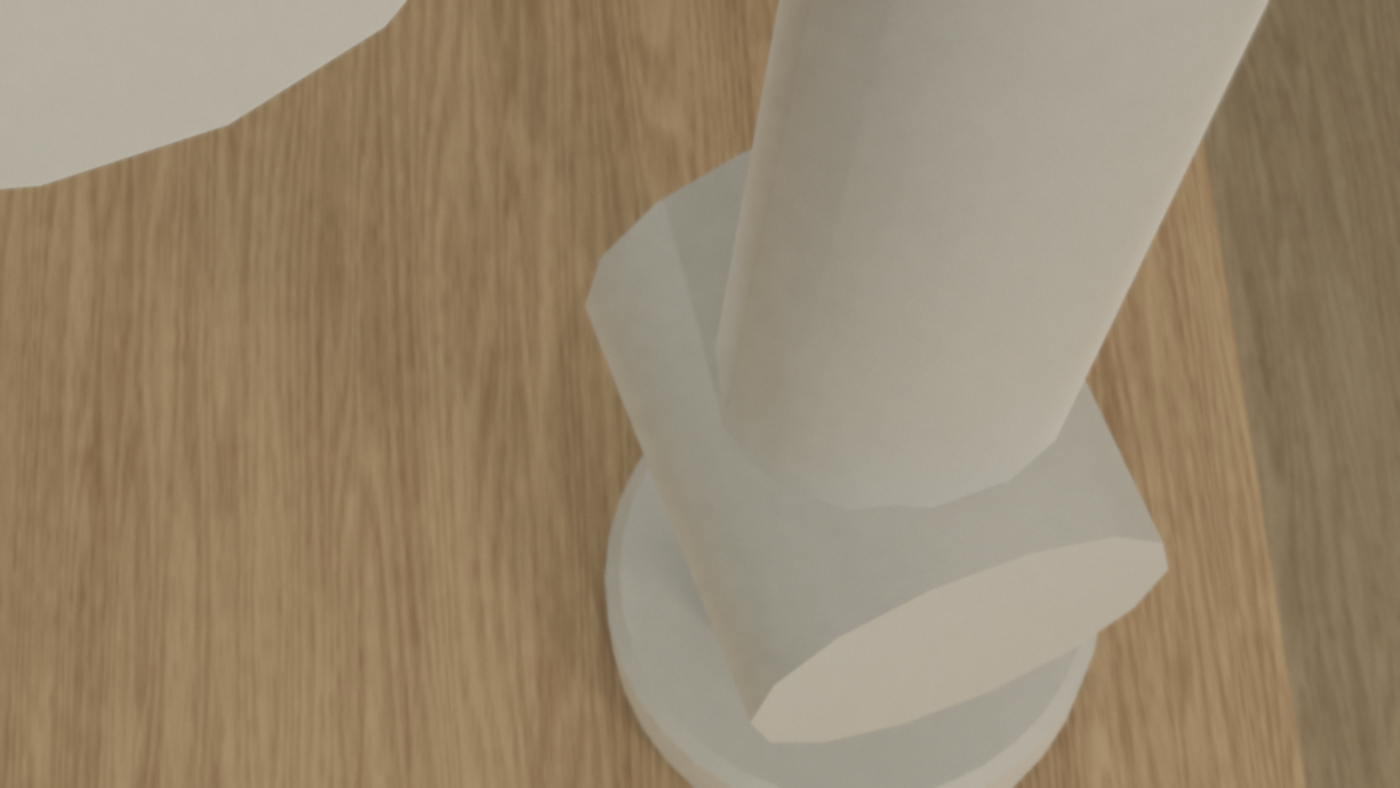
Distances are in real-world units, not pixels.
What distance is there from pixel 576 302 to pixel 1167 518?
178 millimetres

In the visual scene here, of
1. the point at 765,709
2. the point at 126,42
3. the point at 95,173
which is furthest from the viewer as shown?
the point at 95,173

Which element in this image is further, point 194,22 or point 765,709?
point 765,709

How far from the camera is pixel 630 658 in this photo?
2.207ft

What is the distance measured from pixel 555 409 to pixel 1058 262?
312mm

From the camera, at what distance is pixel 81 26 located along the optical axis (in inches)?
10.68

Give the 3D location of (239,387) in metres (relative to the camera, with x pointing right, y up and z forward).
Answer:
(-0.131, 0.002, 0.741)

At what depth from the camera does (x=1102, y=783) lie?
69.2cm

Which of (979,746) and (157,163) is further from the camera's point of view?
(157,163)

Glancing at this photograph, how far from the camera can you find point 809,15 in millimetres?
415

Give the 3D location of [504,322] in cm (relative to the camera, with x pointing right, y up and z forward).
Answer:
(-5.6, 2.1, 74.8)

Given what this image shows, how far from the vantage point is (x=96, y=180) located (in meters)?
0.768

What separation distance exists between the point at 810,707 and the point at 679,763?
0.374 ft

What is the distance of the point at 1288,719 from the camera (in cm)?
69.8

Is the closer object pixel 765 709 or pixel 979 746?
pixel 765 709

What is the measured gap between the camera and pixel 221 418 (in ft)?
2.419

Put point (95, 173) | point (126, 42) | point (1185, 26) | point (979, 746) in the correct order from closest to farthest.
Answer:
point (126, 42), point (1185, 26), point (979, 746), point (95, 173)

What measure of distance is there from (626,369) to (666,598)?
0.105 m

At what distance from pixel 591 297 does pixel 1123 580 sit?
13.7cm

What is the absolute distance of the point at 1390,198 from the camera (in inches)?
71.70

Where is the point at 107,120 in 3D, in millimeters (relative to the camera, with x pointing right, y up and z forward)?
(-66, 30, 288)

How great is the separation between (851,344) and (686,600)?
20.9cm

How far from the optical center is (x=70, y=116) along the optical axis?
285 mm
